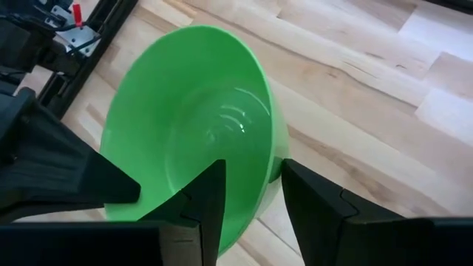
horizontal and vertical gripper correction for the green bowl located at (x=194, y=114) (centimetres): 4.0 left; 0.7 up
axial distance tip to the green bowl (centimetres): 6.9
